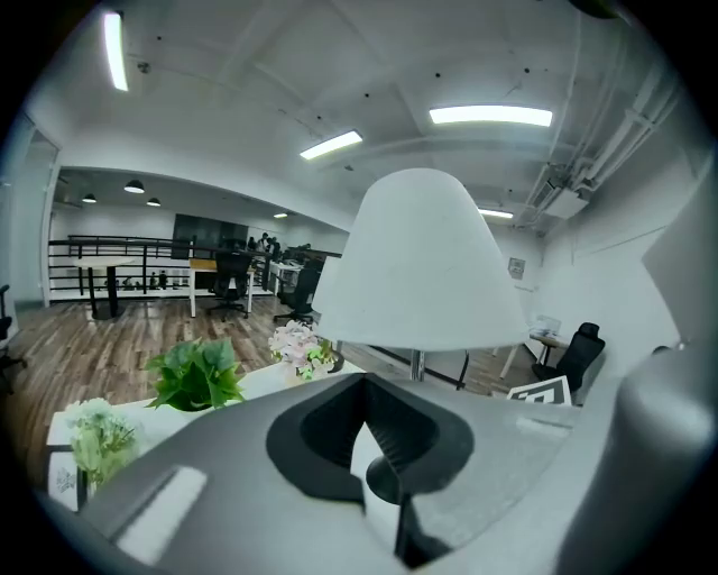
The camera sees the shade seen at (421, 264) at a depth of 11 centimetres.
Between the spot at pixel (303, 170) and the spot at pixel (416, 192), the one closer to the camera is the spot at pixel (416, 192).
The spot at pixel (387, 316) has a depth from the camera of 10 centimetres.
From where the picture was taken, the spot at pixel (239, 329) is about 196 centimetres away.
Subtracting the depth of the spot at pixel (362, 307) from that of the spot at pixel (227, 180) gives 213 centimetres.
